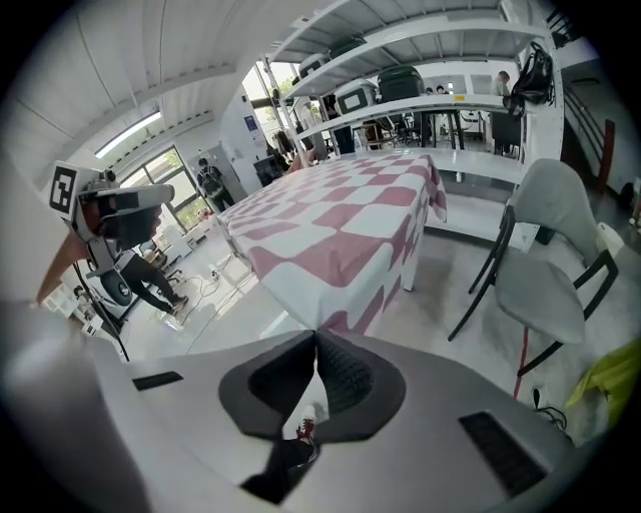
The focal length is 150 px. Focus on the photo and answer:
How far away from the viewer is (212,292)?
1.539 m

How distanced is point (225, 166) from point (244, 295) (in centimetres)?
345.7

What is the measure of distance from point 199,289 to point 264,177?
3473 mm

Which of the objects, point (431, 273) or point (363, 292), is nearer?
point (363, 292)

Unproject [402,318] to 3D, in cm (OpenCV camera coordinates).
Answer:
(47.2, 37.4, 76.1)

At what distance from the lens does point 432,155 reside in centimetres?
86.3

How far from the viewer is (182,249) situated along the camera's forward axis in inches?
114.40

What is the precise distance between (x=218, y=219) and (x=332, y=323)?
79.2 cm

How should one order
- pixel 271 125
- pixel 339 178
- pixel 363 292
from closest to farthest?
pixel 363 292
pixel 339 178
pixel 271 125

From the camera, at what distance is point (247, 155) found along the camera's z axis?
351.8 centimetres

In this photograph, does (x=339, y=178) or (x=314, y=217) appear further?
(x=339, y=178)

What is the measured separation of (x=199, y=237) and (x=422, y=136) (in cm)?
471.9

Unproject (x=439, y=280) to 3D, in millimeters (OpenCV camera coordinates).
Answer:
(787, 180, 835)

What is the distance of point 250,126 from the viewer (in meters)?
3.355

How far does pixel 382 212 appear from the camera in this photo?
8.51 inches

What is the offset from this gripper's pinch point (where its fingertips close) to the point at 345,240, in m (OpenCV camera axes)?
(0.039, -0.068, 0.079)

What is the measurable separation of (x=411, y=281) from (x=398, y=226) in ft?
2.645

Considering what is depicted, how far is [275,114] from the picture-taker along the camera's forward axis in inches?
149.07

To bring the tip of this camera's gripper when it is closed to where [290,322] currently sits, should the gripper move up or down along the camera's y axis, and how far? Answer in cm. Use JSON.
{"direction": "down", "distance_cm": 42.2}

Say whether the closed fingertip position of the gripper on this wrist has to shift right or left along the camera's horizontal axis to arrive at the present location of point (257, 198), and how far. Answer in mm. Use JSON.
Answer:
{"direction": "left", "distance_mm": 260}

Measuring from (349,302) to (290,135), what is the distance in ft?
18.599

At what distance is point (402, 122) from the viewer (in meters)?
3.281

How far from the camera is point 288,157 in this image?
4.443m

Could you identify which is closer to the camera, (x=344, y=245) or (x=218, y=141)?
(x=344, y=245)

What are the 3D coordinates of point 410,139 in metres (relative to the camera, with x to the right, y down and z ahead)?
(2.587, -3.221, 3.335)

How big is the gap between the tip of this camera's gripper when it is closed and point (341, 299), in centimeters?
3.5

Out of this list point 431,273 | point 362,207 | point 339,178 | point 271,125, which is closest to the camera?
point 362,207
